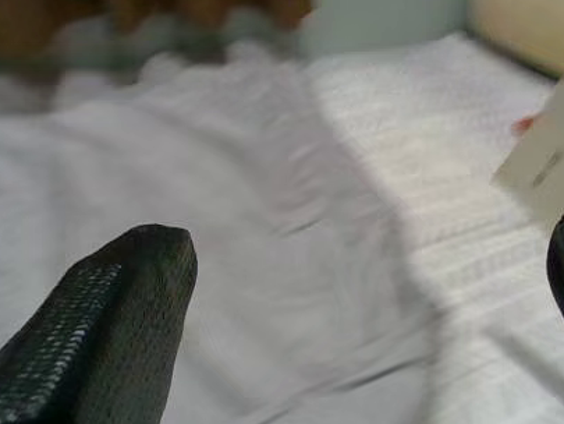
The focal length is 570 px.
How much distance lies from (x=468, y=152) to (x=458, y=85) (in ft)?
0.731

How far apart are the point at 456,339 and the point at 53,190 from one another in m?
0.488

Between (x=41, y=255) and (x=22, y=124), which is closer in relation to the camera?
(x=41, y=255)

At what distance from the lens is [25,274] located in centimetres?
57.0

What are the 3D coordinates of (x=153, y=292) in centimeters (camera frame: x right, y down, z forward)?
(-1.8, 1.2, 8.4)

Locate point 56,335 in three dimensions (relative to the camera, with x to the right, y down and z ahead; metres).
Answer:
(-0.026, 0.014, 0.068)

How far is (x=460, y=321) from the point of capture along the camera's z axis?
502mm

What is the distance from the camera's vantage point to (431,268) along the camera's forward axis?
0.567 m

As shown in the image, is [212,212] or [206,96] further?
[206,96]

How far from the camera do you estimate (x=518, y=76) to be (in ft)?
3.098

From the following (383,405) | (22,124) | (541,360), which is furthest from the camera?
(22,124)

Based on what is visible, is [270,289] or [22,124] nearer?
[270,289]

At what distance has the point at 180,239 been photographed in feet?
0.328

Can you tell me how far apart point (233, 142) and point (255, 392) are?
41.0 cm

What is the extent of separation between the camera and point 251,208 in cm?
63.6

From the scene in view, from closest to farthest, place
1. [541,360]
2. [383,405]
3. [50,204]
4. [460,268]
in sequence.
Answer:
1. [383,405]
2. [541,360]
3. [460,268]
4. [50,204]

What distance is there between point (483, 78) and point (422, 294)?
1.950 feet

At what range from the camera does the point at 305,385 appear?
0.417 meters

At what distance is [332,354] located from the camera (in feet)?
1.477

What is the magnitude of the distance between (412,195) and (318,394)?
1.147 feet

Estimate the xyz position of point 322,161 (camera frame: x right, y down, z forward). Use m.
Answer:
(0.051, -0.063, 0.698)

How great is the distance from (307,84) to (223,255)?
424 mm

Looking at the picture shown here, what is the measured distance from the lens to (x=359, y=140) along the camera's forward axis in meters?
0.799
